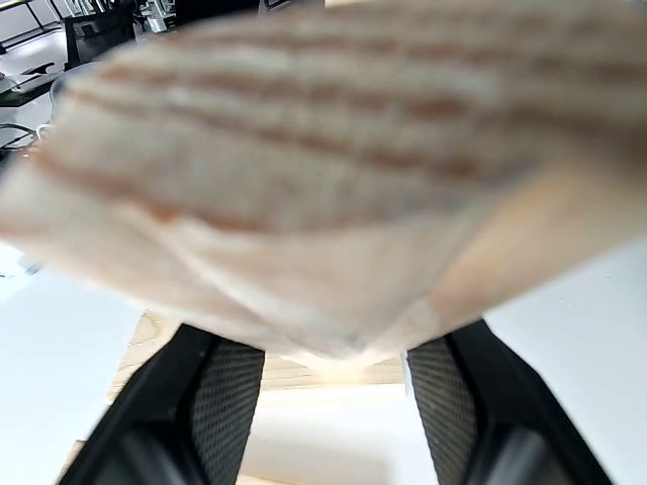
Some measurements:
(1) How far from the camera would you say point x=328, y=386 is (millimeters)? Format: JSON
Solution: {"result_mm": 238}
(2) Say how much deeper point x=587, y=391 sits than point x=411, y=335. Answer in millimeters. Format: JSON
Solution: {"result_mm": 154}
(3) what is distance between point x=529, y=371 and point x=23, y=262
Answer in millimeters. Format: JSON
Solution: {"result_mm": 543}
